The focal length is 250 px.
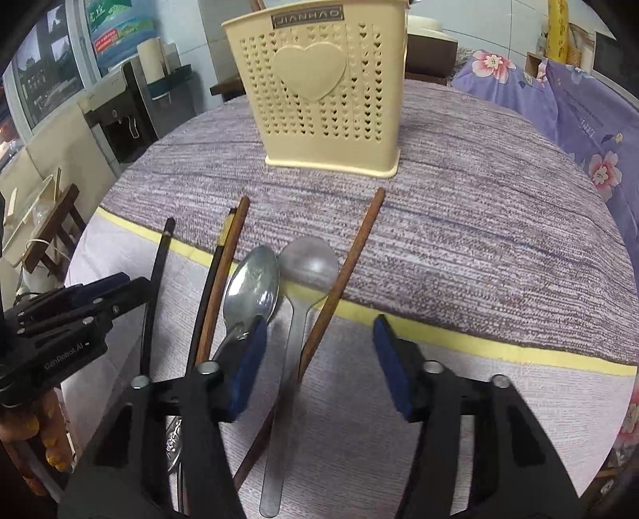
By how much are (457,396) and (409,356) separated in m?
0.03

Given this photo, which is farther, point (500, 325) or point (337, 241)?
point (337, 241)

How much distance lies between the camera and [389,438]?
0.303 feet

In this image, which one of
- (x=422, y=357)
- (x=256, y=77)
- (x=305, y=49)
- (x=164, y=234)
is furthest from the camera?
(x=164, y=234)

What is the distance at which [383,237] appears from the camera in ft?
0.54

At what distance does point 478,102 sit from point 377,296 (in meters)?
0.46

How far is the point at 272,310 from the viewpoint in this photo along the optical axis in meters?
0.14

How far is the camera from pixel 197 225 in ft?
0.65

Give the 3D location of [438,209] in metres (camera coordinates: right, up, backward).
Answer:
(0.093, 0.038, -0.176)

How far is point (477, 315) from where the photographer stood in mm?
124

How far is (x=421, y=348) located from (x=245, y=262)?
0.372ft

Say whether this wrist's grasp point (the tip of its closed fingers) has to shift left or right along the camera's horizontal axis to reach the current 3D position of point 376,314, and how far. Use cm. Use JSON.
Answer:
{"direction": "right", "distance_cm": 3.0}

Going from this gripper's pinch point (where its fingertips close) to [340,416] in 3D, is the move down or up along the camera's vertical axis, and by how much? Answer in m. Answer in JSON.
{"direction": "down", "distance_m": 0.042}

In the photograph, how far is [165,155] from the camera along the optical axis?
1.016ft

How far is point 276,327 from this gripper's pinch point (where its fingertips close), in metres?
0.03

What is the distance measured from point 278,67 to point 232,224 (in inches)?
5.13

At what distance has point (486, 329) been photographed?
11.7 cm

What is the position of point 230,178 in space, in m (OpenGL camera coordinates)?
(-0.093, 0.082, -0.233)

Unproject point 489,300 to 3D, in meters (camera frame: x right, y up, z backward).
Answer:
(0.106, -0.027, -0.127)

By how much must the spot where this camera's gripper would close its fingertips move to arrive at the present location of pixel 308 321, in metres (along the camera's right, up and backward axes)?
(-0.008, 0.000, -0.007)

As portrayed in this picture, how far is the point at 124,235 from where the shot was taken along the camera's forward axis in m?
0.21

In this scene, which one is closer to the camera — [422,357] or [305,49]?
[422,357]

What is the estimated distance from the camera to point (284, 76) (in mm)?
150

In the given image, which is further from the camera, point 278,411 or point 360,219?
point 360,219

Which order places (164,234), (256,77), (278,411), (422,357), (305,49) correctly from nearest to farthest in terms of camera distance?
(422,357), (278,411), (305,49), (256,77), (164,234)

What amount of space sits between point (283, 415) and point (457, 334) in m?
0.10

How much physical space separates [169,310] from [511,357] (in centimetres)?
22.5
